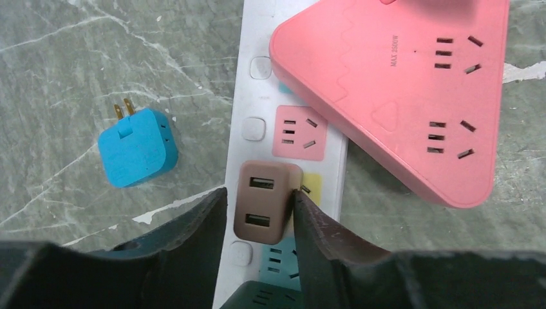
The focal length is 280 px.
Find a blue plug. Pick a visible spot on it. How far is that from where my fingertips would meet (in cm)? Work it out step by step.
Where the fingertips would meet: pixel (260, 188), depth ≈ 14.9 cm
Blue plug: pixel (137, 147), depth ≈ 23.1 cm
Forward = object depth - fingertip depth = 23.1 - 14.9 = 8.2 cm
Right of the fingertips ≈ -10.7 cm
Down from the fingertips ≈ -2.5 cm
Total distance = sqrt(forward^2 + right^2 + down^2) = sqrt(8.2^2 + (-10.7)^2 + (-2.5)^2) = 13.7 cm
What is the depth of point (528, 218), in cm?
16.7
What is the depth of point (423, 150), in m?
0.137
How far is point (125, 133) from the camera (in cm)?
23.7
